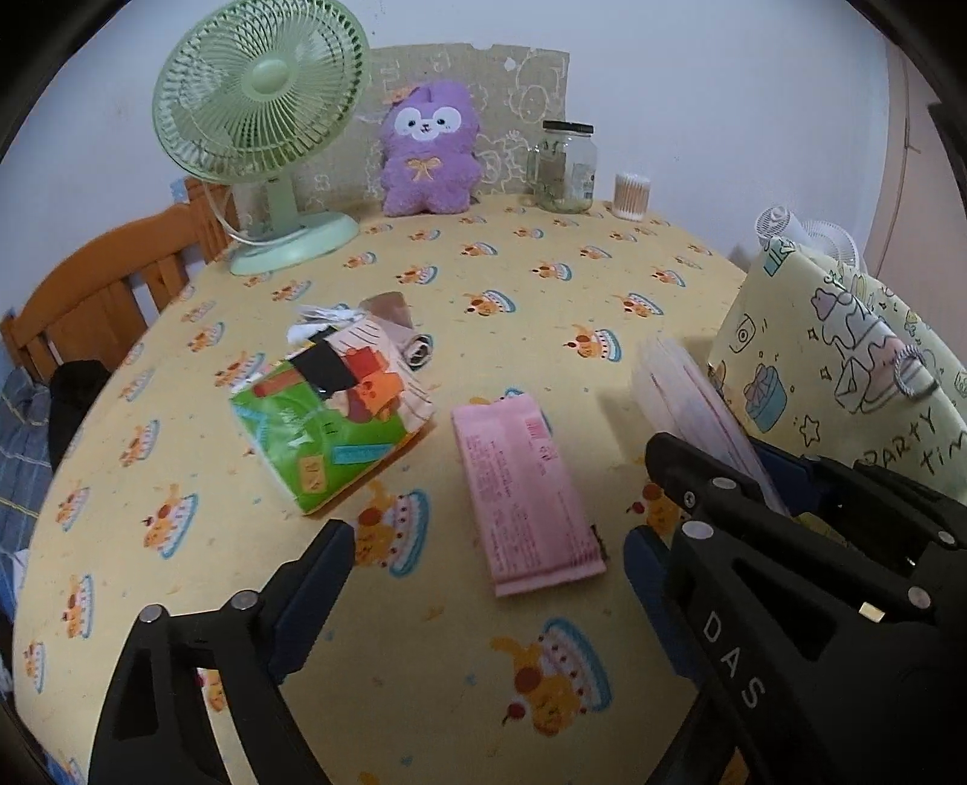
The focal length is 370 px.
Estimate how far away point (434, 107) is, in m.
0.37
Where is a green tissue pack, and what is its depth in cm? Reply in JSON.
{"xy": [333, 417], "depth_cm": 13.2}
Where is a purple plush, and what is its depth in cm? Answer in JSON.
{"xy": [430, 151], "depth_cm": 38.8}
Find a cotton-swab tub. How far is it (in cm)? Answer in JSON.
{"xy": [632, 197], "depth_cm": 45.4}
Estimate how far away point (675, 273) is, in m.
0.33
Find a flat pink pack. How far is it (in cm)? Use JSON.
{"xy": [520, 483], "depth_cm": 14.2}
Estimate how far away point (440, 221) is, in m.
0.42
